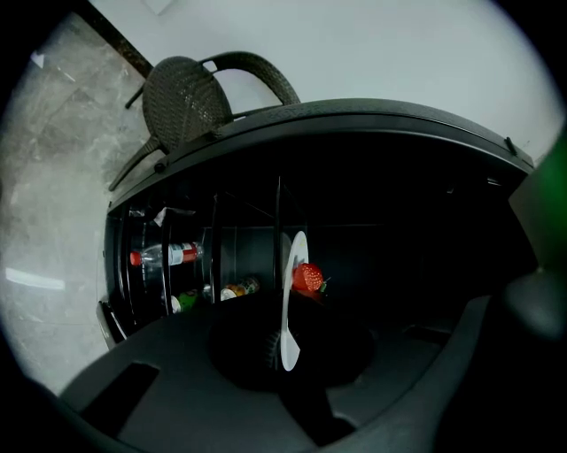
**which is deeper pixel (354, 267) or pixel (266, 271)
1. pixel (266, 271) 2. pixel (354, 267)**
1. pixel (266, 271)

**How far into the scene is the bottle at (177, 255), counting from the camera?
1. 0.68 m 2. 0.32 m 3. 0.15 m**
2. 0.32 m

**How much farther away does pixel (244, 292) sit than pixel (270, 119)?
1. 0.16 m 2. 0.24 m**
2. 0.24 m

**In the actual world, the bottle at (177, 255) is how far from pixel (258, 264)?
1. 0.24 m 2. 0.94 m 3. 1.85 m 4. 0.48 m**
1. 0.24 m

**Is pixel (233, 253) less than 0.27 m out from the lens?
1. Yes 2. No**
2. No

